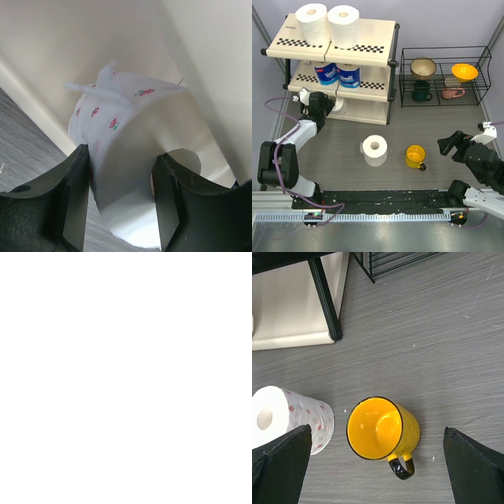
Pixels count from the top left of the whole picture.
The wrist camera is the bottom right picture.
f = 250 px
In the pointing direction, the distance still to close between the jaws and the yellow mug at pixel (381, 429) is 0.15 meters.
